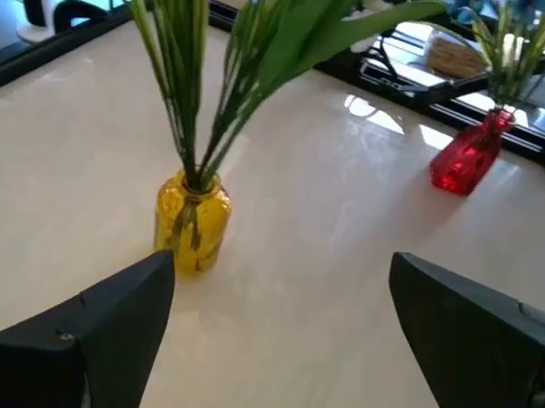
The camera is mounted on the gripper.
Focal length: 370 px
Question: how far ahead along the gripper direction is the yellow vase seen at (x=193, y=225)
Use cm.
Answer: 18.1

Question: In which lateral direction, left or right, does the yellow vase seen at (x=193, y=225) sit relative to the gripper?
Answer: left

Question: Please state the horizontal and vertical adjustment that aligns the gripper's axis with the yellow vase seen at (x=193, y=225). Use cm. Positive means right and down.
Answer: (-4.7, 6.1)

